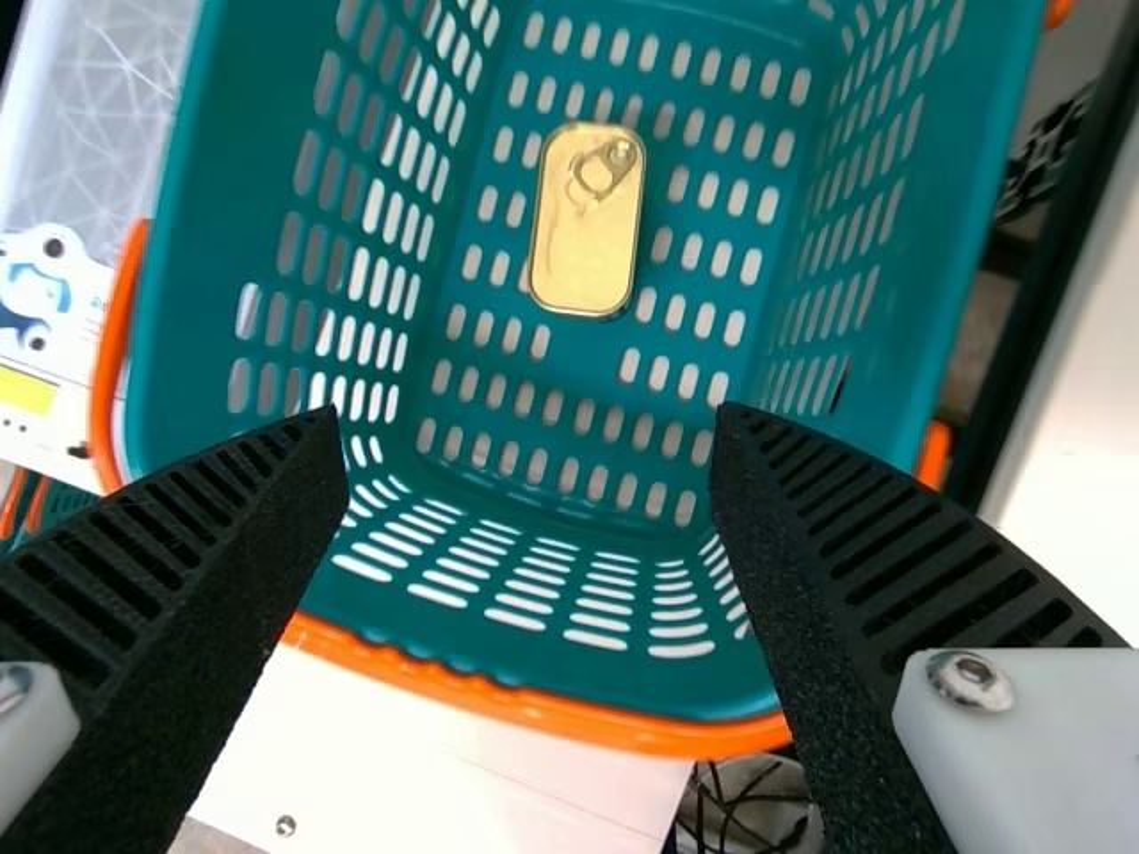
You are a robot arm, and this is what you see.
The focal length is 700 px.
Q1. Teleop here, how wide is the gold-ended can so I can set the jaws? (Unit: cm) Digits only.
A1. 5.0

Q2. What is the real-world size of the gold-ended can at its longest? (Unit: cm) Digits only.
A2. 9.1

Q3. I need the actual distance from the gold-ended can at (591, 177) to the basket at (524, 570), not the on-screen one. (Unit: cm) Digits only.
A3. 18.7

